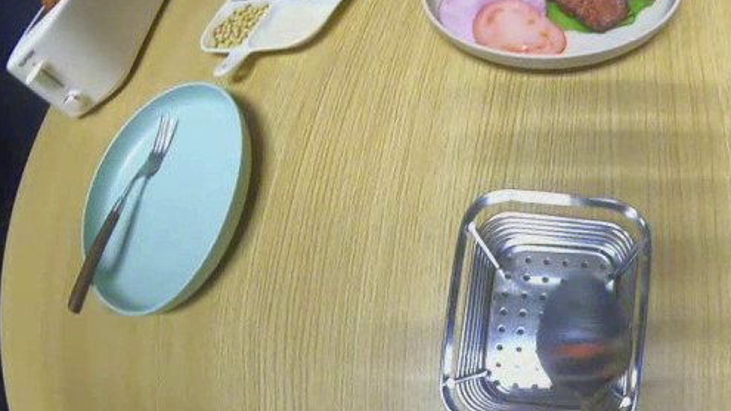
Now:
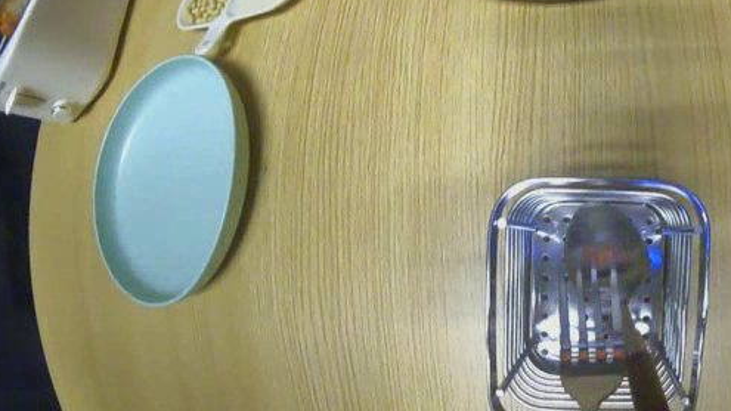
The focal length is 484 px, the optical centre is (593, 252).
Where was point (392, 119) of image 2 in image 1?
[381, 160]
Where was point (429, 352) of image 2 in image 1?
[383, 380]
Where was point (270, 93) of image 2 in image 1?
[275, 124]
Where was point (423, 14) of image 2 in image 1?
[422, 70]
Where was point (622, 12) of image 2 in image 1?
[594, 85]
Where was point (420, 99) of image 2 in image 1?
[409, 146]
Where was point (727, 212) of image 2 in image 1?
[675, 266]
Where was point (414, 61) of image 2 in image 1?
[409, 112]
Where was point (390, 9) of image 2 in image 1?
[395, 64]
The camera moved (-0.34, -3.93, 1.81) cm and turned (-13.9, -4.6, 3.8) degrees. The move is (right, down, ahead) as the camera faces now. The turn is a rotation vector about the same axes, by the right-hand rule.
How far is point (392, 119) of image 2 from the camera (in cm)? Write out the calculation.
In image 1: (381, 160)
Lens distortion: too large to triangulate
Depth by eye ≈ 26.0 cm
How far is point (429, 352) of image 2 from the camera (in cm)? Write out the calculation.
In image 1: (383, 380)
Lens distortion: too large to triangulate
Depth by eye ≈ 27.0 cm
